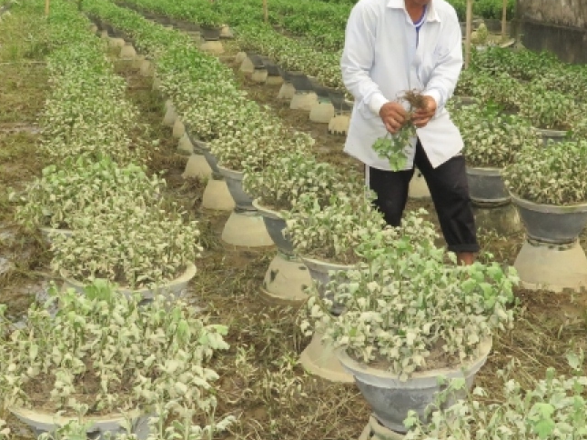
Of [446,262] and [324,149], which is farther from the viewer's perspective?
[324,149]

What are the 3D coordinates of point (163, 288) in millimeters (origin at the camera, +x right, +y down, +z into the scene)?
(-584, 309, 4057)

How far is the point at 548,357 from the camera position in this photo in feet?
14.5

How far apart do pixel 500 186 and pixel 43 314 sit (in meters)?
3.78

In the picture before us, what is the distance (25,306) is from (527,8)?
11.6 metres

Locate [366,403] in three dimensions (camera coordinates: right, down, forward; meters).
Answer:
(0.34, 0.86, 4.13)

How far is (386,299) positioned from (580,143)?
2.52 meters

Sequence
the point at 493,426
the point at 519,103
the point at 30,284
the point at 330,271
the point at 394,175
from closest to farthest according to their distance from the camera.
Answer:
1. the point at 493,426
2. the point at 330,271
3. the point at 394,175
4. the point at 30,284
5. the point at 519,103

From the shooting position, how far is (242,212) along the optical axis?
6.40 metres

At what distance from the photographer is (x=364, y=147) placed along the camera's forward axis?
4.62 meters

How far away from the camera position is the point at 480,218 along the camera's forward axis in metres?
6.30

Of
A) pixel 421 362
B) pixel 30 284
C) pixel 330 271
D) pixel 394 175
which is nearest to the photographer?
pixel 421 362

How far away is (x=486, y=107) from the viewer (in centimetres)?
614

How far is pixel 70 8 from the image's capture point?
21.3 meters

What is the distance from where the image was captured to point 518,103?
8053 mm

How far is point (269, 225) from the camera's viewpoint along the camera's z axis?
5271mm

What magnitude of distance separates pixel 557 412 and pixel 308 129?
26.5 ft

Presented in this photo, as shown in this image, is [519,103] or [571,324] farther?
[519,103]

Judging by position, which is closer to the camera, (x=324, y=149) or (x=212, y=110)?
(x=212, y=110)

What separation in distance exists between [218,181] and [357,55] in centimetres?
295

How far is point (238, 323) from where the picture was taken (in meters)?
5.06

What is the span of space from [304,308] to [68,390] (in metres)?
2.14

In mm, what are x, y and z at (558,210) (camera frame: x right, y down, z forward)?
(1540, -54, 5030)
